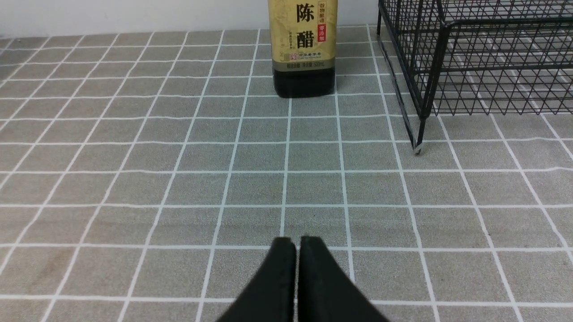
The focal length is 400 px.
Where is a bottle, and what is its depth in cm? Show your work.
Pixel: (301, 18)
Edges: (271, 48), (335, 48)
Size in the image = 335 - 271 = 64 px
True size ~ 6.0 cm
Depth = focal length * true size / size in the image = 400 * 6.0 / 64 = 37.5 cm
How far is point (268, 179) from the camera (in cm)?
33.5
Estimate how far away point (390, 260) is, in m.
0.27
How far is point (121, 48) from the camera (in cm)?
51.9
